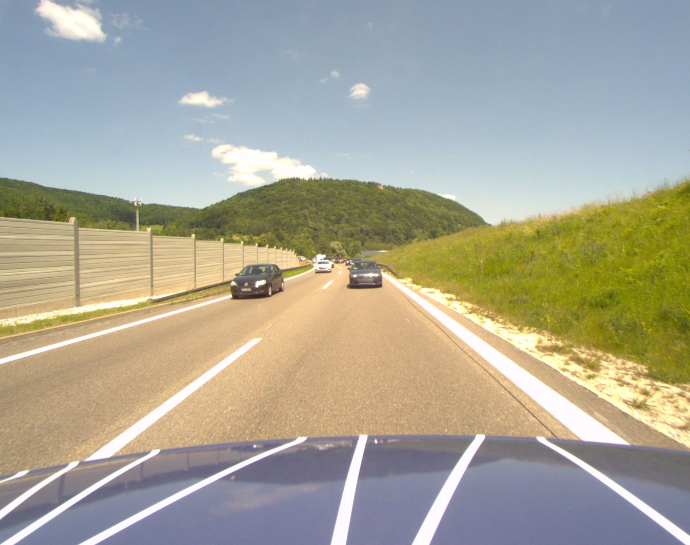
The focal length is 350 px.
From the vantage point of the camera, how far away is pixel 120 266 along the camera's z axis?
47.0 ft

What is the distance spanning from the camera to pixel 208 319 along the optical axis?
10796mm

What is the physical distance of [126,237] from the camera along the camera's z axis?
14.6m

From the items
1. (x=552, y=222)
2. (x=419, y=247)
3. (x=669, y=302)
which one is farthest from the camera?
(x=419, y=247)

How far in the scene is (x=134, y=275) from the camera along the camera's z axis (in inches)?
597

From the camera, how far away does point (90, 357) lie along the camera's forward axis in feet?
22.5

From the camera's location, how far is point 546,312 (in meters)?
8.92

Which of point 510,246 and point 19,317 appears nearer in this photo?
point 19,317

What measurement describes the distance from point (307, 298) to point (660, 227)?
13.8m

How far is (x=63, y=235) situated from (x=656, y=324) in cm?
1618

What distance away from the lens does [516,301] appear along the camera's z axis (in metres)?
10.8

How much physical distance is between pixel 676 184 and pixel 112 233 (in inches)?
1081

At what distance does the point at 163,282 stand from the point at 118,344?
33.5 ft

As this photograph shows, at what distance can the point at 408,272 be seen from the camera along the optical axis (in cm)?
2897

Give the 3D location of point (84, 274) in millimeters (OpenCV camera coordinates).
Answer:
(-9031, 45, 12643)

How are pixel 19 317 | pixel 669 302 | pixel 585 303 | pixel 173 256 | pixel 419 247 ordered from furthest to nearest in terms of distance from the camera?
pixel 419 247, pixel 173 256, pixel 19 317, pixel 585 303, pixel 669 302

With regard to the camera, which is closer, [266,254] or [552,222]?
[552,222]

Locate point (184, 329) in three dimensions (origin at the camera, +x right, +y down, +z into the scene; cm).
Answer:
(-408, 145, 921)

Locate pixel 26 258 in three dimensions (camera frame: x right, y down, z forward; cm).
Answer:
(-918, -43, 1057)

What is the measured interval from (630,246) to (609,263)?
149cm

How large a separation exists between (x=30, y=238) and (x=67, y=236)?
1.25m

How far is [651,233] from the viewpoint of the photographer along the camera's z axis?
36.1ft

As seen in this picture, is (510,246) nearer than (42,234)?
No
